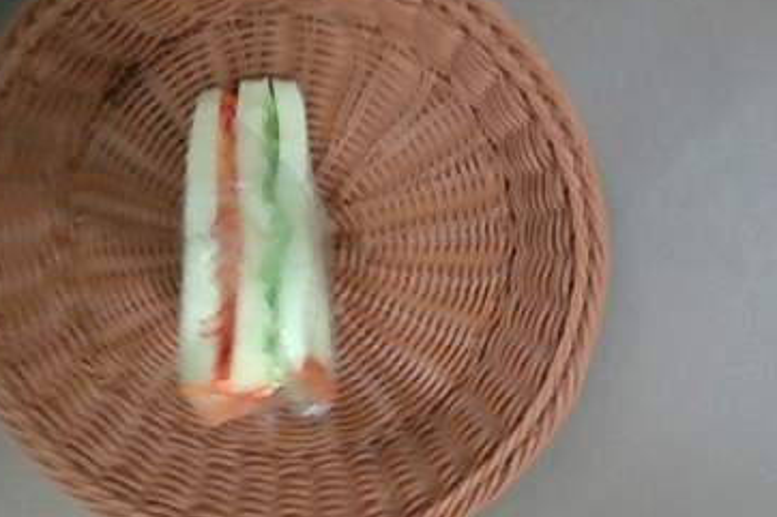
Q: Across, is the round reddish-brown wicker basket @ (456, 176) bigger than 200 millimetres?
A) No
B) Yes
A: B)
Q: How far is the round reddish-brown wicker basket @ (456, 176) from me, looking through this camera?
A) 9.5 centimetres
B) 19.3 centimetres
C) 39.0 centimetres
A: C)
